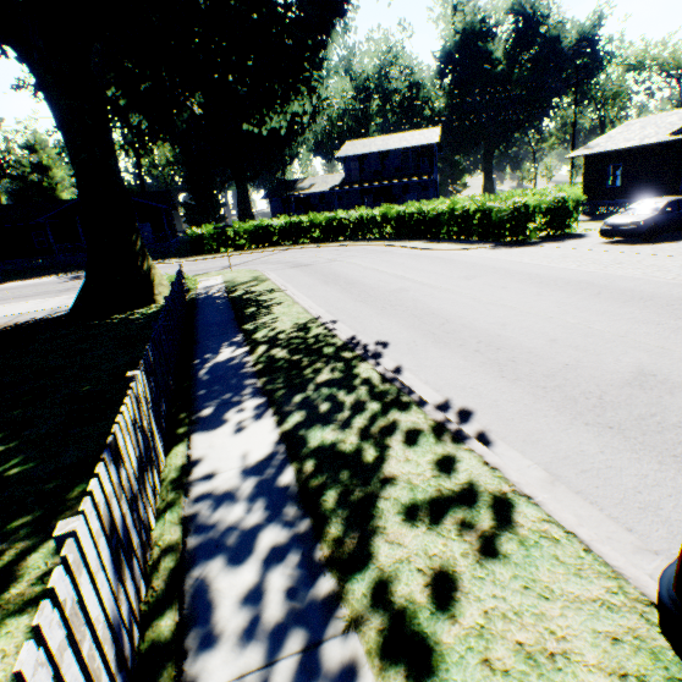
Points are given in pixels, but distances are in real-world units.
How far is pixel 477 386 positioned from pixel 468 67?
76.7 metres

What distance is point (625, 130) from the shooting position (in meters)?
28.7

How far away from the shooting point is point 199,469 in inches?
185

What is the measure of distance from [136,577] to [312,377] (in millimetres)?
4045

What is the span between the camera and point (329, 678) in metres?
2.55

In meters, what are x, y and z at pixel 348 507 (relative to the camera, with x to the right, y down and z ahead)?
(0.08, 1.61, 3.87)

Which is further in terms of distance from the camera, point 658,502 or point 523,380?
point 523,380

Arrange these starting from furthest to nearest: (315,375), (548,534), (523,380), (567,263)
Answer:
(567,263) → (315,375) → (523,380) → (548,534)

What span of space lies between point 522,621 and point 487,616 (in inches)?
8.9

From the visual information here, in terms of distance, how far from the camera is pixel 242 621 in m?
2.95

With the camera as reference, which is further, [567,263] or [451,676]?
[567,263]

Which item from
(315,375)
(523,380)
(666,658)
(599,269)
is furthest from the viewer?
(599,269)

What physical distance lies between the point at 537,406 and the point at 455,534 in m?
2.71

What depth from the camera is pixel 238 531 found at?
376 cm

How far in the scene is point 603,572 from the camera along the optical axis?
9.80 feet

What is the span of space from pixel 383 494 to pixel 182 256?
3520 cm

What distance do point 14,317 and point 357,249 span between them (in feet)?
57.6

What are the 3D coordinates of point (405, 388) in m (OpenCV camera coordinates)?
(0.99, 0.71, 6.09)

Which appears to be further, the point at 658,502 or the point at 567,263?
the point at 567,263

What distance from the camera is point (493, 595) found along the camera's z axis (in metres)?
2.92

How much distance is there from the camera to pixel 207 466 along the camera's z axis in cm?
476

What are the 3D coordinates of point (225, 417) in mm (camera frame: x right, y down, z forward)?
(-1711, 1116, 5842)

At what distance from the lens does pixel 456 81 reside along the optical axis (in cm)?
6479
